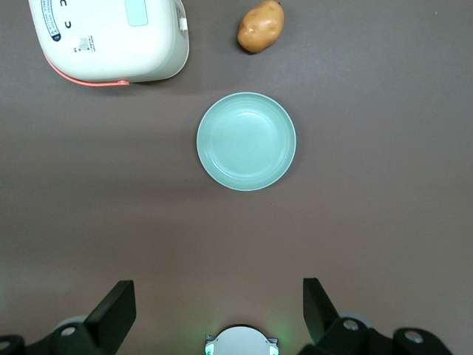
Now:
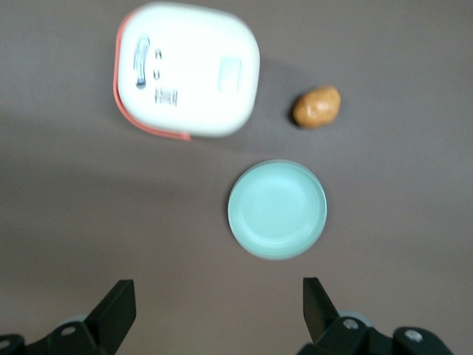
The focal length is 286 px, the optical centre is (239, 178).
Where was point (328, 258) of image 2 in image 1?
[310, 182]
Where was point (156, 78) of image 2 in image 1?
[68, 26]
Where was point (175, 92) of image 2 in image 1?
[90, 36]
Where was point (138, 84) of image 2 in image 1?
[54, 37]
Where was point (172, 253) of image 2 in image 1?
[159, 204]
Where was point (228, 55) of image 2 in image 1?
out of view
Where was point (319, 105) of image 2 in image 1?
[259, 21]
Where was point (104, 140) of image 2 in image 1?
[71, 110]
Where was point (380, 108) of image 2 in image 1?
[332, 11]
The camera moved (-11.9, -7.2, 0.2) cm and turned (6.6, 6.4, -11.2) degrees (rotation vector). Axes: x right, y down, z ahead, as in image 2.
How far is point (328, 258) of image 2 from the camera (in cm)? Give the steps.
Match in image 1: (310, 182)
Lens distortion: small
With the camera's turn undone = (310, 182) rotated by (-6.6, -6.4, 11.2) degrees = (272, 225)
Parallax in x = 272 - 328 = -56 px
Pixels from centre = 272 - 239 = 33 px
Depth = (focal length * move right - pixels from centre * move ahead) / parallax = (286 * (-11.9) - 33 * 0.2) / (-56) = (-3403.4 - 6.6) / (-56) = -3410 / (-56) = 60.9 cm
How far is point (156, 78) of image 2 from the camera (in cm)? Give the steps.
Match in image 1: (68, 26)
Lens distortion: small
With the camera's turn undone = (68, 26) rotated by (-6.6, -6.4, 11.2) degrees = (65, 24)
Parallax in x = 65 - 156 = -91 px
Pixels from centre = 65 - 239 = -174 px
Depth = (focal length * move right - pixels from centre * move ahead) / parallax = (286 * (-11.9) - (-174) * 0.2) / (-91) = (-3403.4 - (-34.8)) / (-91) = -3368.6 / (-91) = 37.0 cm
